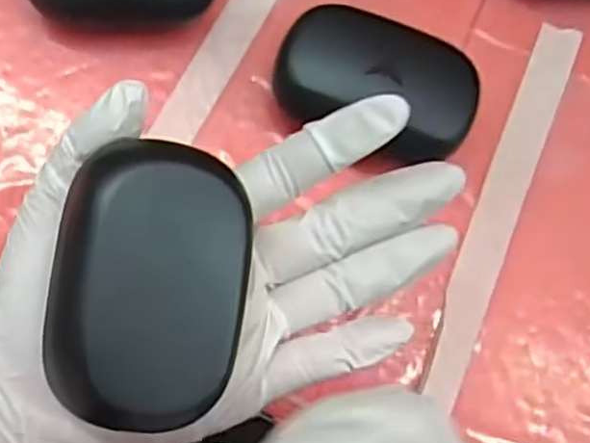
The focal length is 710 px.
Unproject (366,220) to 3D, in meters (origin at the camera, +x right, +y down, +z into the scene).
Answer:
(0.022, 0.000, 0.240)

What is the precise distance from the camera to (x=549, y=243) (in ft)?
1.12

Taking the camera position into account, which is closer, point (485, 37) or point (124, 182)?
point (124, 182)

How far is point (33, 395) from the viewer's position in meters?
0.21

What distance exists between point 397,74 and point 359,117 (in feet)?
0.27

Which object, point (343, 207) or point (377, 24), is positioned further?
point (377, 24)

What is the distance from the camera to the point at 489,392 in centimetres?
32.5

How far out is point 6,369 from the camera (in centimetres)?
21.1

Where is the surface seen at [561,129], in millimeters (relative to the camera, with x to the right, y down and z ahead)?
(119, -42, 352)

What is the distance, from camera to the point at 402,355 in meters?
0.32

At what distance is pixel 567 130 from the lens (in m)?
0.35

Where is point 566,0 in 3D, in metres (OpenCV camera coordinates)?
(0.125, -0.104, 0.363)

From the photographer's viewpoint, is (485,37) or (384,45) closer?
(384,45)

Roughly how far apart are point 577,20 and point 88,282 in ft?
0.92

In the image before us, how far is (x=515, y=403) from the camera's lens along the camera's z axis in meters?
0.33

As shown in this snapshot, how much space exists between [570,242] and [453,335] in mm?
69

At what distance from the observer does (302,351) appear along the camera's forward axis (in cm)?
23.8

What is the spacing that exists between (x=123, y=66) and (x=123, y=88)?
11.9cm

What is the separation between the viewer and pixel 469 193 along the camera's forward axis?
34.1cm

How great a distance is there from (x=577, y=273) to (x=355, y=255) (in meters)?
0.14

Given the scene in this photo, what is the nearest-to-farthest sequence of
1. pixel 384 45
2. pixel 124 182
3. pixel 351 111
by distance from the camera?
pixel 124 182, pixel 351 111, pixel 384 45

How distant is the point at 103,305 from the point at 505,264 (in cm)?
20.5

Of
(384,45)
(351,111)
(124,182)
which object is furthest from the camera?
(384,45)
